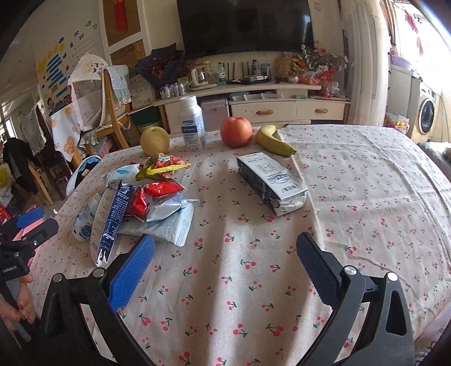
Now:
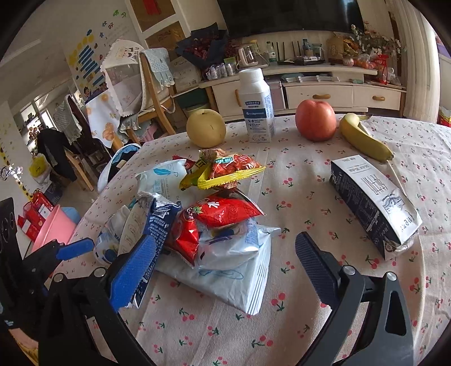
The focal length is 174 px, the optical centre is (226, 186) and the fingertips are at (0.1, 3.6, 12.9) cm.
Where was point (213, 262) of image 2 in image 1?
[154, 213]
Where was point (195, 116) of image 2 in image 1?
[147, 132]
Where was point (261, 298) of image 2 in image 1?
[185, 238]
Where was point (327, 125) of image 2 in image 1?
[242, 134]
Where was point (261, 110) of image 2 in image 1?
[193, 127]
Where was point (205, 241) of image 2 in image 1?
[150, 205]
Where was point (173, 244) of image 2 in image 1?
[131, 210]
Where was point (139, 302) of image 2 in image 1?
[107, 258]
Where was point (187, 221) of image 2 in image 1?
[140, 192]
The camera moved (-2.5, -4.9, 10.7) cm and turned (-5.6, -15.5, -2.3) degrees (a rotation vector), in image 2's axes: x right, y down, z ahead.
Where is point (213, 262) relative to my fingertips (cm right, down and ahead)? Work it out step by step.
Same point in image 1: (154, 213)
Lens distortion: small
With the camera's turn undone = (154, 213) rotated by (5.6, 15.5, 2.3) degrees = (205, 193)
Disparity in y = 193 - 262 = -69 px
Pixels from centre = 193 - 186 = 7 px
Depth = (focal length * move down - pixels from centre * move ahead) / disparity = (174 * (-4.9) - 7 * 10.7) / (-69) = (-852.6 - 74.9) / (-69) = -927.5 / (-69) = 13.4 cm
Right of the camera ~ -1.1 cm
Down from the camera ~ 6.3 cm
From the fingertips = (right, down, depth) - fingertips = (-1.1, 6.3, 13.4) - (0.1, 3.6, 12.9) = (-1.2, 2.7, 0.5) cm
Would closing now pinch that exact spot? no
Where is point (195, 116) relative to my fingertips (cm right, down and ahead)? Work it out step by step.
Same point in image 1: (147, 132)
Lens distortion: too large to triangulate
Estimated depth ~ 31.9 cm
Right of the camera ~ -6.1 cm
Down from the camera ~ -13.7 cm
From the fingertips = (right, down, depth) - fingertips = (-6.1, -13.7, 31.9) - (0.1, 3.6, 12.9) = (-6.2, -17.3, 19.0) cm
Would closing now pinch that exact spot? no
